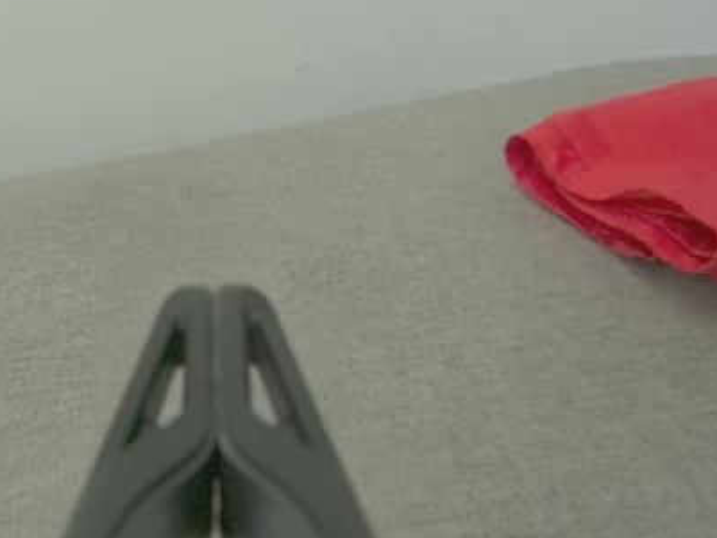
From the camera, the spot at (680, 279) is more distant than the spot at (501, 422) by 5.4 cm.
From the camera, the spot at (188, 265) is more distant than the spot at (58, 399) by 7.4 cm.
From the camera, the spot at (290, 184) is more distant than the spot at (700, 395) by 15.9 cm.
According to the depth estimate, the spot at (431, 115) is 50.8 cm from the camera.
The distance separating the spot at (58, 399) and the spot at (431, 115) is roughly 28.5 cm.
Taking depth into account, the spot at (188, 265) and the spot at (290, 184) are 8.9 cm apart.
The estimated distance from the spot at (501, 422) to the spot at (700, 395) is 6.0 cm.
